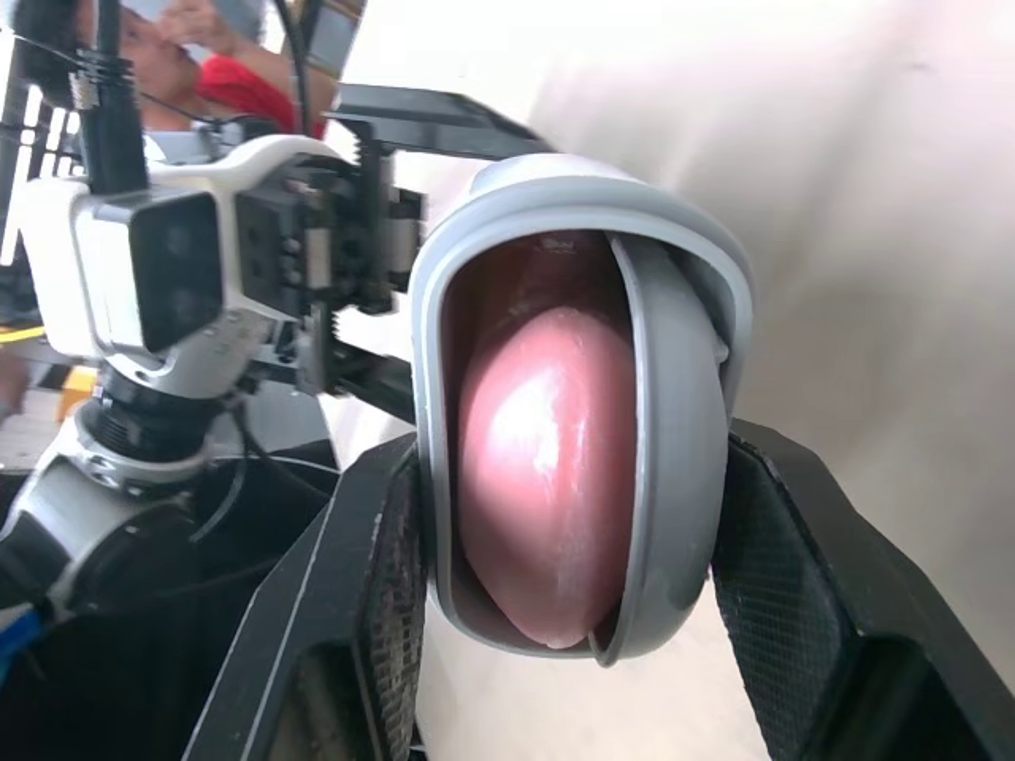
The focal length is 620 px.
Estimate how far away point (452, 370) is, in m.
0.08
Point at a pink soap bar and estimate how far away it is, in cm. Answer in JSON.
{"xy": [547, 427], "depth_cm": 6.4}
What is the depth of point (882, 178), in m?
0.12
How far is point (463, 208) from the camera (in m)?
0.07
